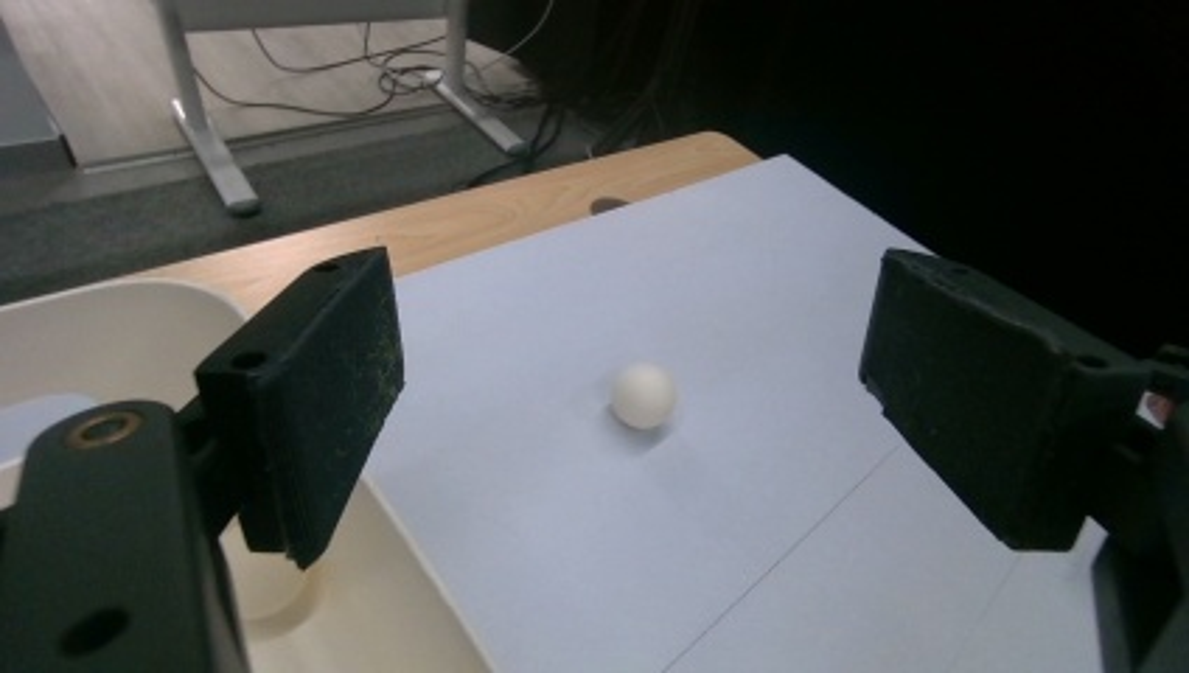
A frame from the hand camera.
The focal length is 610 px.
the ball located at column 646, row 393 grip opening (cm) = 4
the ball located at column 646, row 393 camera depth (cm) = 36
